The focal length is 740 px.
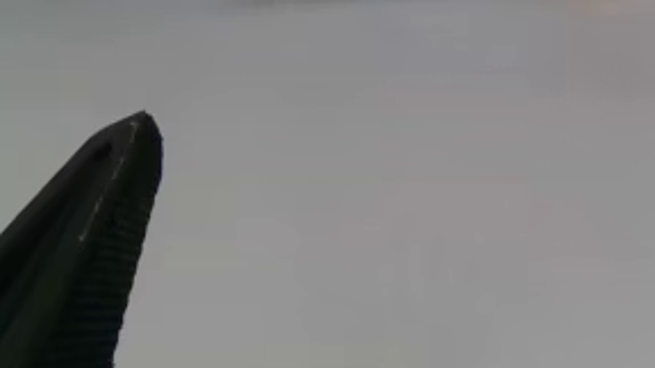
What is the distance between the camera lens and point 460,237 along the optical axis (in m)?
0.303

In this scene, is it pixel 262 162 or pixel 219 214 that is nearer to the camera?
pixel 219 214

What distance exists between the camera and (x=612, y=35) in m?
0.410

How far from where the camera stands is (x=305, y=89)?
15.46 inches

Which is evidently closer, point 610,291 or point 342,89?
point 610,291

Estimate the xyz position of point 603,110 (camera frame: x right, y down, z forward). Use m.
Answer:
(0.138, -0.037, 0.359)

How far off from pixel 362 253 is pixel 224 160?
0.297ft

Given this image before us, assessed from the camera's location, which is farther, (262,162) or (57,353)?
(262,162)

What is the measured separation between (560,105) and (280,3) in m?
0.193

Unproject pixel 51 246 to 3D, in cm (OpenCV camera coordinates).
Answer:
(-3.2, 0.7, 8.8)

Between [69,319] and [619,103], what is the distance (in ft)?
1.104

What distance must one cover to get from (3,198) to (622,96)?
304 millimetres

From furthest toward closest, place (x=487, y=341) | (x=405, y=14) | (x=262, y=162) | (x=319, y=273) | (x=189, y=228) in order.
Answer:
(x=405, y=14)
(x=262, y=162)
(x=189, y=228)
(x=319, y=273)
(x=487, y=341)

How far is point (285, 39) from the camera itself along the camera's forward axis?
0.434 m

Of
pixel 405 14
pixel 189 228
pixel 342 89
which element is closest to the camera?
pixel 189 228

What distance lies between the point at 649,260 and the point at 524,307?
0.058 metres

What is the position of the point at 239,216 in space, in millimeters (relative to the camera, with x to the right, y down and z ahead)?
(-37, 14, 322)

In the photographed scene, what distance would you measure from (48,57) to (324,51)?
162mm

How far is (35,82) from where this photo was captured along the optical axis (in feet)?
1.372

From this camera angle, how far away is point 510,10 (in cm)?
44.1

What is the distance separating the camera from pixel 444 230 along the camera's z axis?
1.004 ft

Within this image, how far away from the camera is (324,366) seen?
0.261 m

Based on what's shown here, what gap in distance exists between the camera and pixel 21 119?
0.392m
